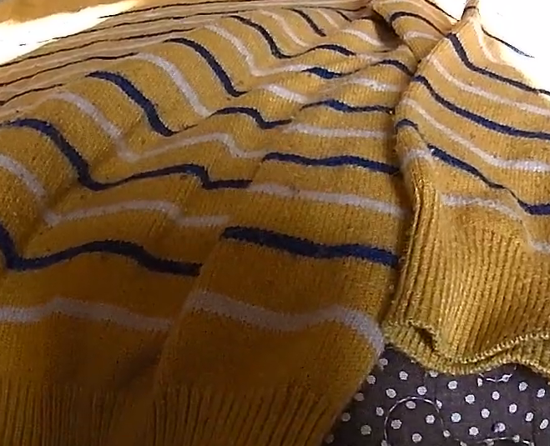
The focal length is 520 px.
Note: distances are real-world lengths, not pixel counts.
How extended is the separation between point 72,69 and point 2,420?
0.23 meters

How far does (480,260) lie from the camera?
11.8 centimetres

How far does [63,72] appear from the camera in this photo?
0.28 m

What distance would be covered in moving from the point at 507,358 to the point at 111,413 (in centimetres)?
8.9

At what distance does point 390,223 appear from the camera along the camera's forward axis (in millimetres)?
129

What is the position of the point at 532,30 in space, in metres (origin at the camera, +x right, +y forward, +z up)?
(0.178, 0.316, 0.145)

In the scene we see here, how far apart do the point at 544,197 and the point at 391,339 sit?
85mm

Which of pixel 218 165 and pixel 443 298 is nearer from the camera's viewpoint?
pixel 443 298

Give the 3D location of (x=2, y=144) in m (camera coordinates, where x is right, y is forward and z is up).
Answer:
(-0.085, 0.145, 0.028)

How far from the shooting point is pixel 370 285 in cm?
11.2

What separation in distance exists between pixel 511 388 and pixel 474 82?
14.2 cm

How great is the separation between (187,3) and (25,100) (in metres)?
0.18

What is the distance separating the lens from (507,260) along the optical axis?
4.72 inches

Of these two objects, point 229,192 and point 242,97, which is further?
point 242,97

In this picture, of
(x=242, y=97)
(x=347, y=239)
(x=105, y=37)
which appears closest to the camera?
(x=347, y=239)

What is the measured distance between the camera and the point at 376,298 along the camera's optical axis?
0.361 ft

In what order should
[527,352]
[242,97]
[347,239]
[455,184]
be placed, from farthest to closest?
[242,97] > [455,184] > [347,239] > [527,352]

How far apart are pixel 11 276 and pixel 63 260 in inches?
0.65

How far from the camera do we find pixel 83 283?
12.8 cm

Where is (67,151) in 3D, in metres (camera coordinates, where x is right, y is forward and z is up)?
(-0.067, 0.156, 0.025)

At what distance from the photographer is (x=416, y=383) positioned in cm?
10.6

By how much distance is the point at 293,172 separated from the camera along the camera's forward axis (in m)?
0.15
